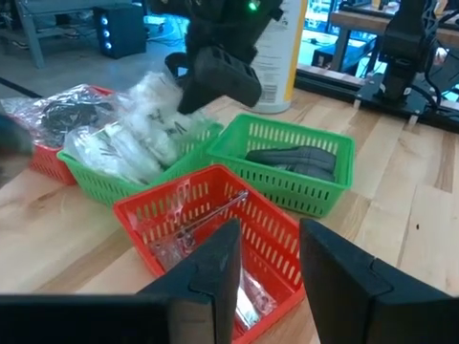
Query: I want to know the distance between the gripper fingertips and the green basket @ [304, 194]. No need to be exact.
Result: Close to 22 centimetres.
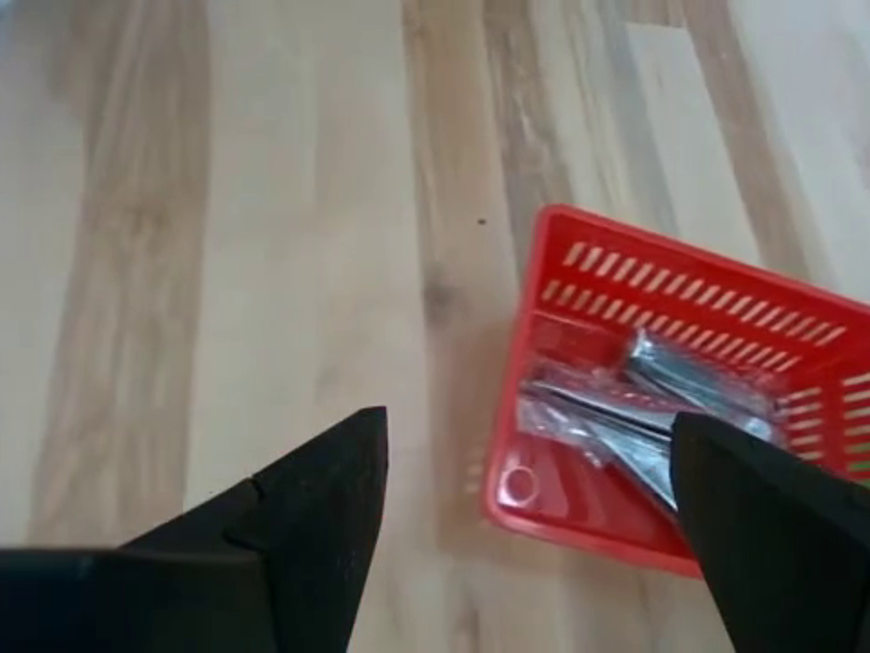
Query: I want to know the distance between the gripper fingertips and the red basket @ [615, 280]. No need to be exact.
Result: Close to 13 centimetres.
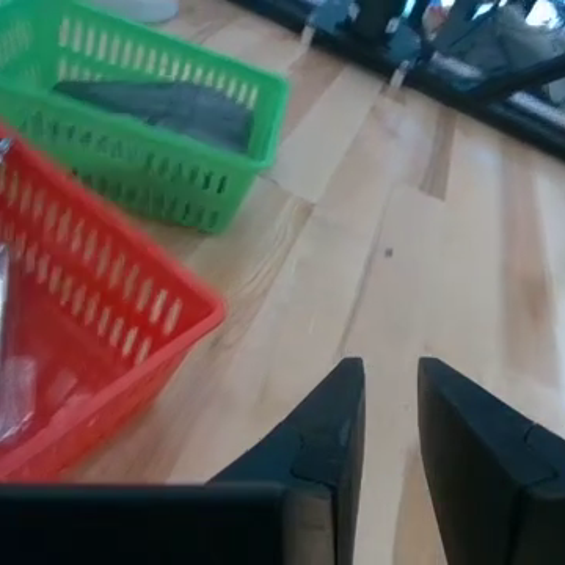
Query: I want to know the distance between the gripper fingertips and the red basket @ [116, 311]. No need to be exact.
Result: Close to 13 centimetres.
